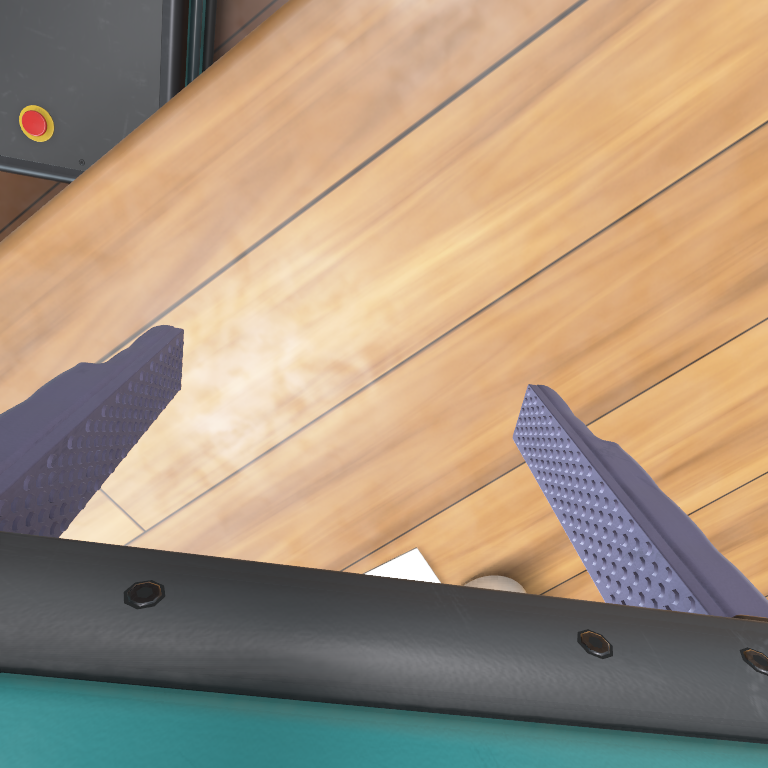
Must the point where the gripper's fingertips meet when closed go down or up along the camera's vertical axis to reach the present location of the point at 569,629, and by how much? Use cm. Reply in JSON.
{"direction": "down", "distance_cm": 3.3}

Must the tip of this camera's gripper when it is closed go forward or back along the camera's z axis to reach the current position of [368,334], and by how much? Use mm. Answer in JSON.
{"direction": "forward", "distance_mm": 226}

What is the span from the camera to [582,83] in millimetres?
375

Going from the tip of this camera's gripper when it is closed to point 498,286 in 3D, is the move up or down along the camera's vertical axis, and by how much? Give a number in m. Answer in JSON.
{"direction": "up", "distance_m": 0.076}

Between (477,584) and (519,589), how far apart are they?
40 mm

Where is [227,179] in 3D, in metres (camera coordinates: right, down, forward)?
(-0.111, -0.145, 0.388)

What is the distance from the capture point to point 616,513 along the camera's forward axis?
136 mm

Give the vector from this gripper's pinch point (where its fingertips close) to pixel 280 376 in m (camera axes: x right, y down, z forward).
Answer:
(-0.074, -0.007, 0.236)

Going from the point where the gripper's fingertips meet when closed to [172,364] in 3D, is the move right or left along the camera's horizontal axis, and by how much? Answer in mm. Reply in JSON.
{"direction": "left", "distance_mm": 62}

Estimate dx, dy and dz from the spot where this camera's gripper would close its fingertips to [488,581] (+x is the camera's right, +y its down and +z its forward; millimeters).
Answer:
(109, 186, 309)

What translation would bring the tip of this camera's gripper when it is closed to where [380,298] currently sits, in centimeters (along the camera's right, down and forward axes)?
(0.8, -6.7, 21.6)

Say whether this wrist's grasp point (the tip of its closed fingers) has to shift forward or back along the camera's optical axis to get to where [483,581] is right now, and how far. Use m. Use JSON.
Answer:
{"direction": "forward", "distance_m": 0.310}

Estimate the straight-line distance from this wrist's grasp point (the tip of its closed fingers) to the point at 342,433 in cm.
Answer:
26.2

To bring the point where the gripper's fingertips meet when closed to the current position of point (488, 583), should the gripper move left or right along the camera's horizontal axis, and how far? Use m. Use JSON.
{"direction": "right", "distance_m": 0.109}

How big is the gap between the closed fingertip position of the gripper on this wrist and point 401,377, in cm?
24.2

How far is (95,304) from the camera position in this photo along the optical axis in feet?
1.37

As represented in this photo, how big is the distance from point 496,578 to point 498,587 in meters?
0.01

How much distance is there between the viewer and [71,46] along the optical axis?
753 millimetres

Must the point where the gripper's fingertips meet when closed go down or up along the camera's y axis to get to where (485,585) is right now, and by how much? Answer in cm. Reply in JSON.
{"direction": "down", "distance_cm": 18.8}
